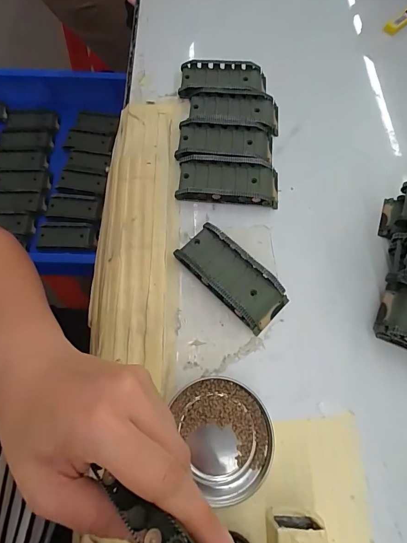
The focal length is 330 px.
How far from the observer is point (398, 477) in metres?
0.258

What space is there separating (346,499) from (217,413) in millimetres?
105

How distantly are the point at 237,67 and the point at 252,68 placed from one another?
1.6 centimetres

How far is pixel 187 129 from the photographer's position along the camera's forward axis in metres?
0.340

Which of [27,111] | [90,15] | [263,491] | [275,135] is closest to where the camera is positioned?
[263,491]

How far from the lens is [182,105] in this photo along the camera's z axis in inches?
14.12

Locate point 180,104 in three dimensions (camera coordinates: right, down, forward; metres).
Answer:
(-0.026, -0.188, 0.358)

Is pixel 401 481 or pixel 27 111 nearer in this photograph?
pixel 401 481

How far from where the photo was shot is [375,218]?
32.5 cm

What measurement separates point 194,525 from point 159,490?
2.0 cm

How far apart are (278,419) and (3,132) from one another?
0.674 meters

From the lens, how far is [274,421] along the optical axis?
0.866 ft

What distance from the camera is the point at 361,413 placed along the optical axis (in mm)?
270

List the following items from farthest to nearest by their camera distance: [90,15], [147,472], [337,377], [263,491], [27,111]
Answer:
[90,15] → [27,111] → [337,377] → [263,491] → [147,472]

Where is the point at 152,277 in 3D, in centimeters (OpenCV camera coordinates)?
(-4.4, 0.3, 28.7)

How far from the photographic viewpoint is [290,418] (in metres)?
0.266

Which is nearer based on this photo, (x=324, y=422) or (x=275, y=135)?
(x=324, y=422)

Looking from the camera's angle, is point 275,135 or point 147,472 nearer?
point 147,472

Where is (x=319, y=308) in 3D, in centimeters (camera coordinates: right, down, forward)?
(10.0, 3.0, 29.7)

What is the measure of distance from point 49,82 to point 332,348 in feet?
2.131

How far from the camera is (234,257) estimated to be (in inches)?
11.52

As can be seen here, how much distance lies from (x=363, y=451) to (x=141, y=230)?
247 millimetres

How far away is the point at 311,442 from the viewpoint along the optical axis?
0.261 meters
